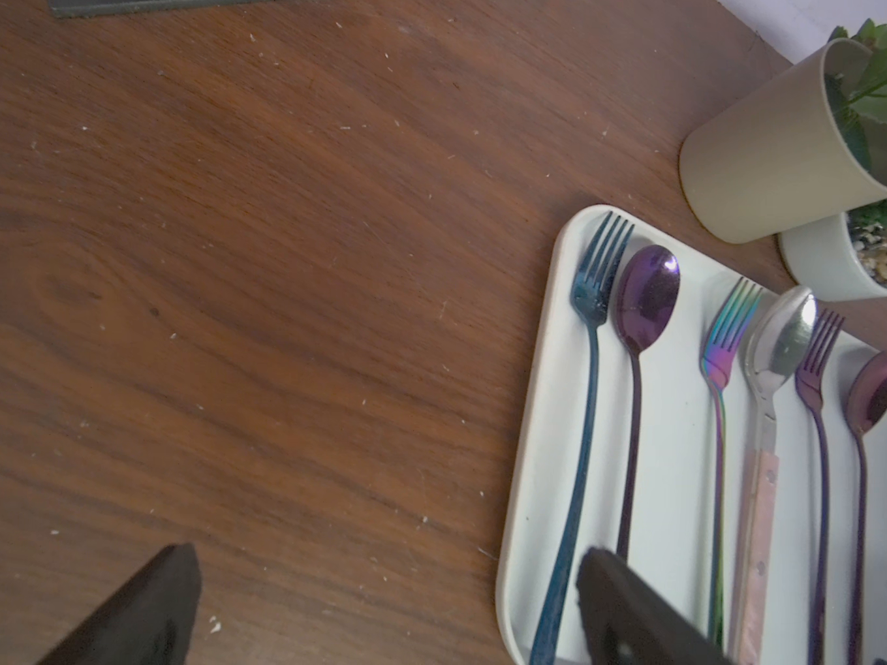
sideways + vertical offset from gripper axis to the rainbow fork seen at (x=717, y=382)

The in-plane displacement from the gripper axis to the rainbow fork seen at (x=717, y=382) amounts to 8.2 inches right and 3.1 inches down.

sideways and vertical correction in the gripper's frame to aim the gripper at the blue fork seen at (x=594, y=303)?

Aligning the claw with the blue fork seen at (x=594, y=303) in gripper coordinates takes 4.7 inches right and 1.1 inches down.

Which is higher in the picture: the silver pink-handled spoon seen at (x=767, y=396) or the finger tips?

In the picture, the silver pink-handled spoon seen at (x=767, y=396) appears higher than the finger tips.

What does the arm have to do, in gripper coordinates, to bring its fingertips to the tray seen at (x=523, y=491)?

In the end effector's frame, the offset from the fingertips to the tray seen at (x=523, y=491) is 2.7 inches right, 3.4 inches down and 3.5 inches forward.

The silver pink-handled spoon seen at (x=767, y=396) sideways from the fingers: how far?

The left/right displacement of the silver pink-handled spoon seen at (x=767, y=396) relative to the tool tip is 9.6 inches right.

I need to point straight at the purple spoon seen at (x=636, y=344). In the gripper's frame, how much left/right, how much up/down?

To center the purple spoon seen at (x=636, y=344) on the tool axis, the gripper moves 5.7 inches right and 1.9 inches down.

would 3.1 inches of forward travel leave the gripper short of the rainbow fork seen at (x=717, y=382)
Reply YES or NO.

YES.

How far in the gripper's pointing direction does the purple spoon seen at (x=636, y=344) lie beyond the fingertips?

The remaining forward travel before the fingers are even with the purple spoon seen at (x=636, y=344) is 5.9 inches.

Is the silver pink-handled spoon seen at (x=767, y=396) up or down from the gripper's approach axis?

To aim directly at the silver pink-handled spoon seen at (x=767, y=396), the end effector must shift, in its own frame, down.

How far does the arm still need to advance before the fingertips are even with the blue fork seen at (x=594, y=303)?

Along the tool axis, the blue fork seen at (x=594, y=303) sits beyond the tool tip by 6.3 inches.

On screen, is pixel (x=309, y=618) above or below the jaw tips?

In the camera image, pixel (x=309, y=618) is below the jaw tips.

